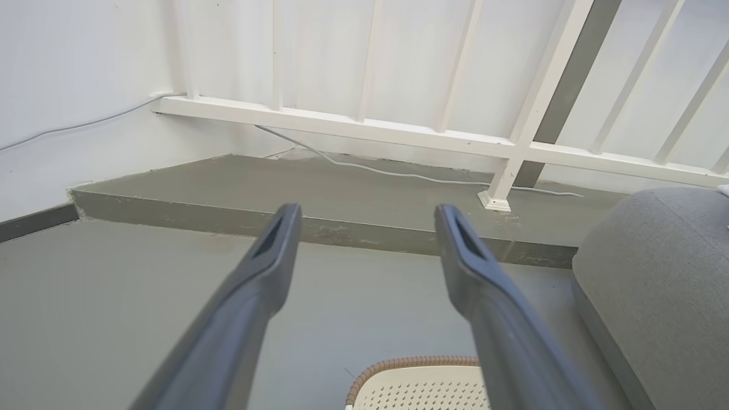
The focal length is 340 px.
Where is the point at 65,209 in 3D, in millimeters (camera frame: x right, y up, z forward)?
(-667, -10, 709)

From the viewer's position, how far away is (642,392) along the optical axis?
19.72 inches

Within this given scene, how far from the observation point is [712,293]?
42.8cm

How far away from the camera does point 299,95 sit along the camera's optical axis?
97.5 centimetres

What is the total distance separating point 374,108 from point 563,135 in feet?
1.950

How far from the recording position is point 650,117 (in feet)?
3.246

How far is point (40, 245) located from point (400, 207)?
2.608ft

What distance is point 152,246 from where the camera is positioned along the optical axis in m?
0.712

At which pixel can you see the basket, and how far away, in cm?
(419, 399), 47.9 cm

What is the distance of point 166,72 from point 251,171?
297 mm

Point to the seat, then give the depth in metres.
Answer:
(686,303), 0.454 metres

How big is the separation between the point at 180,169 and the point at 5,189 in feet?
1.096

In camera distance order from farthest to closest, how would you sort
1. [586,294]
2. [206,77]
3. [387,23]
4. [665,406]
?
[387,23]
[206,77]
[586,294]
[665,406]

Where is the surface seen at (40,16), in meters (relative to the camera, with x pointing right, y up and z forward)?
(-0.552, 0.321, 0.515)

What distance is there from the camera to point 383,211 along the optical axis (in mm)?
814

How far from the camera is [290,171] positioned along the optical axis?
903mm

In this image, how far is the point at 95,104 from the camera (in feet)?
2.118

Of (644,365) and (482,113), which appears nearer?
(644,365)

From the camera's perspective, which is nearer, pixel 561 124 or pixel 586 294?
pixel 586 294
